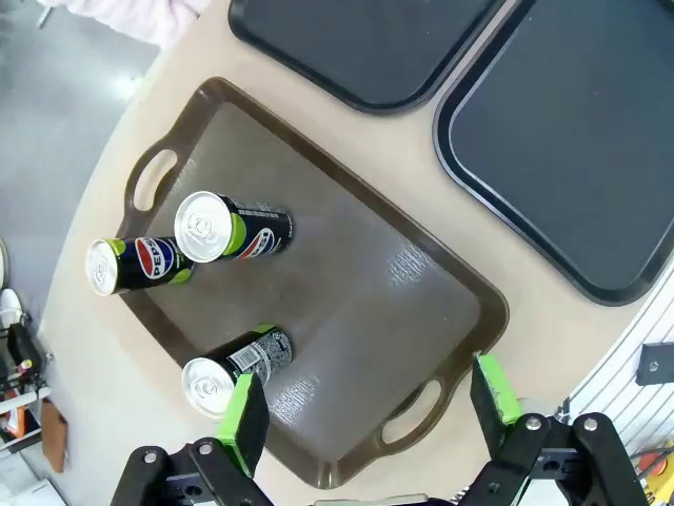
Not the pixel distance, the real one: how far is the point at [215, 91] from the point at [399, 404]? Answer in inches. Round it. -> 15 in.
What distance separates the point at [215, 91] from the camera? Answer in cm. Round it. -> 37 cm.
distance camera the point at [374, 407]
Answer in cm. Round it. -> 37 cm.
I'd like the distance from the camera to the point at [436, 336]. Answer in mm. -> 343 mm.
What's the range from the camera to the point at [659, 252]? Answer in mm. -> 275 mm.
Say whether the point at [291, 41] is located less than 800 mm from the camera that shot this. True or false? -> True.
